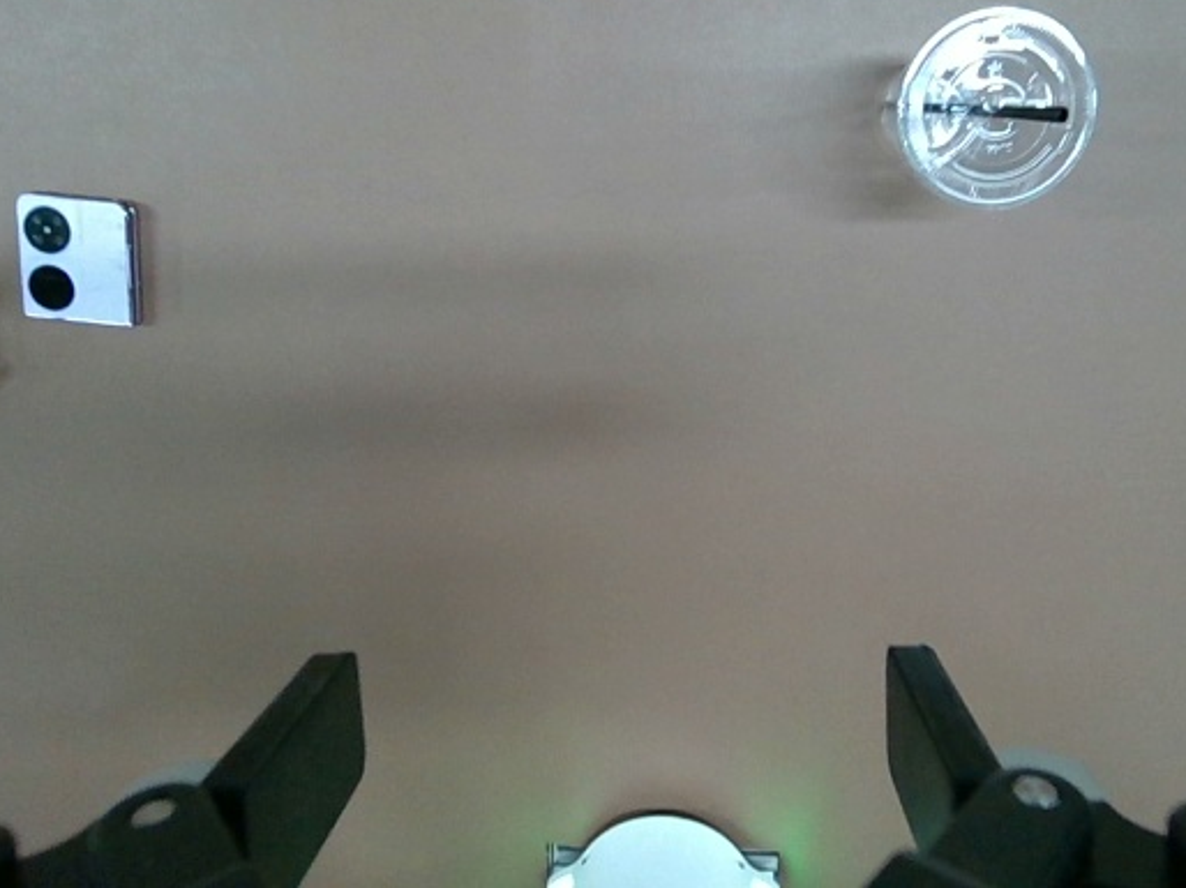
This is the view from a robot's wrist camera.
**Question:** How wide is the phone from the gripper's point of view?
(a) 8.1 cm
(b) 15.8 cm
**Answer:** (a)

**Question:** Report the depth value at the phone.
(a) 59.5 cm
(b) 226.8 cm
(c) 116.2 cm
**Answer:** (a)

